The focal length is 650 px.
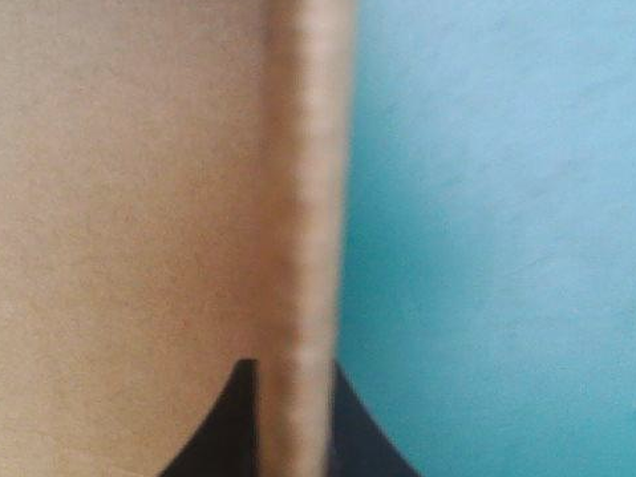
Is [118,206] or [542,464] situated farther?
[542,464]

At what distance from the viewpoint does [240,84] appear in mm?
160

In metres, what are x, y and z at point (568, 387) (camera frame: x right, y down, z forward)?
(0.072, 0.043, 0.196)

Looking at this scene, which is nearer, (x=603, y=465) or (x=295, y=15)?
(x=295, y=15)

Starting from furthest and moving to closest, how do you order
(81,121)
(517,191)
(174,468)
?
(517,191)
(81,121)
(174,468)

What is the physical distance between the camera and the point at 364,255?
0.19m

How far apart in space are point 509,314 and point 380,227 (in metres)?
0.04

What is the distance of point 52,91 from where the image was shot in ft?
0.52

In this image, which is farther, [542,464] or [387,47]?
[542,464]

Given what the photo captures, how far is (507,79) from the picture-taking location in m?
0.18

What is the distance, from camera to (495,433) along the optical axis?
0.20m

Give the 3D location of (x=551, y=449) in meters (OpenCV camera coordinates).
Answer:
(0.069, 0.062, 0.200)

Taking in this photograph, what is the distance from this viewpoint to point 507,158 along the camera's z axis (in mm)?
181

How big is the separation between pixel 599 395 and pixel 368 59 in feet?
0.38

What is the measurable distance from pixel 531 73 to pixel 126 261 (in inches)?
4.61

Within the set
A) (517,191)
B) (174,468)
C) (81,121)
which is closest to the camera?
(174,468)

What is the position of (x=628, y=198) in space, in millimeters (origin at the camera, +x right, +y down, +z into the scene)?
(83, -11, 183)

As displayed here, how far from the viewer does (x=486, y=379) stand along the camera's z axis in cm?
19.6

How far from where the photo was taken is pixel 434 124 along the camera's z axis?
0.590ft

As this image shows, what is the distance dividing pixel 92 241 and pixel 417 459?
0.382 ft

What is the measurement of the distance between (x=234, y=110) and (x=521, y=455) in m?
0.13

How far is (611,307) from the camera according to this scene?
190mm

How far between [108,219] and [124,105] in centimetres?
3.0
